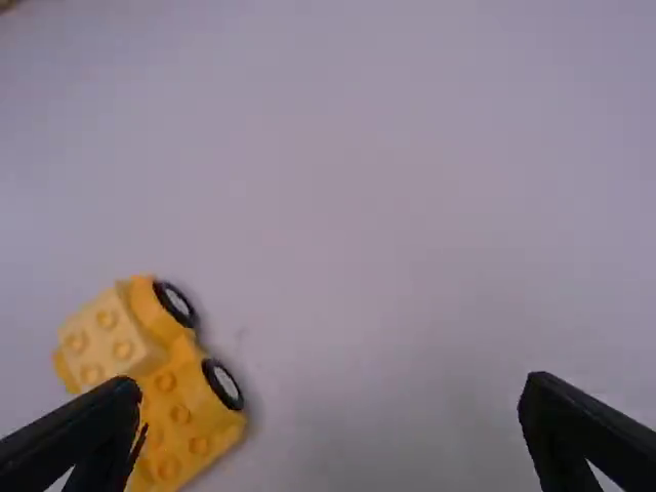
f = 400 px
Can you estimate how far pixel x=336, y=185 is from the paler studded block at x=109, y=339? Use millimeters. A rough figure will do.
133
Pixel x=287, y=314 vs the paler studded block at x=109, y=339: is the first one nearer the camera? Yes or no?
No
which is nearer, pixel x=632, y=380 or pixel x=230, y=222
pixel x=632, y=380
